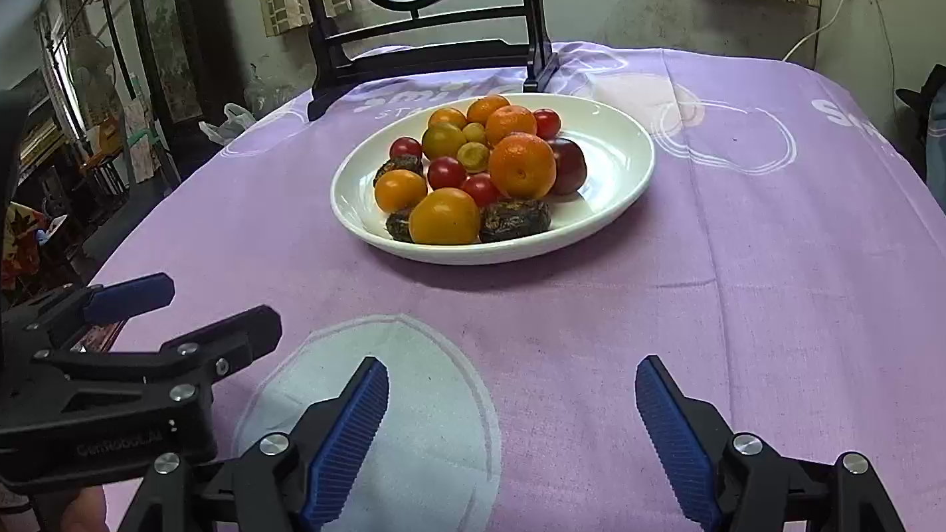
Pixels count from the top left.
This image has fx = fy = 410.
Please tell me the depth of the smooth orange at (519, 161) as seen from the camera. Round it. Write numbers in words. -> Twenty-five centimetres
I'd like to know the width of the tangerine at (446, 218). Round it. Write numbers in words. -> Four centimetres
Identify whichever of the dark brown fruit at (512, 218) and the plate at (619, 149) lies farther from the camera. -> The plate
